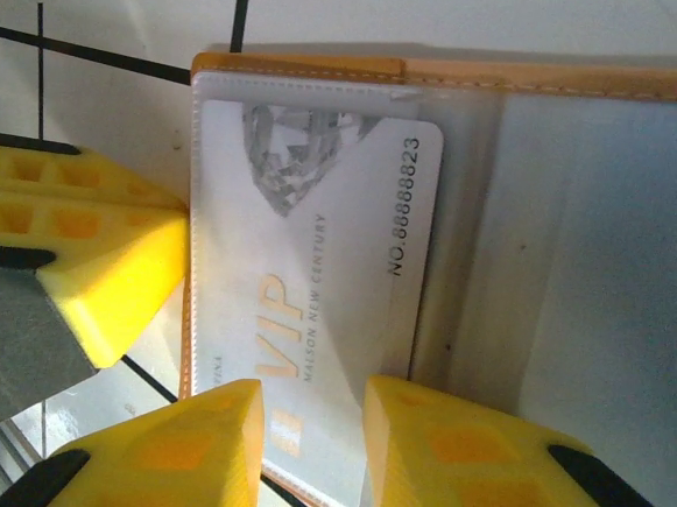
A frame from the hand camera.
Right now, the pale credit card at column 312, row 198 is 0.041 meters from the gripper tips.
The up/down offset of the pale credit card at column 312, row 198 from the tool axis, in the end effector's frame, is 0.037 meters up.
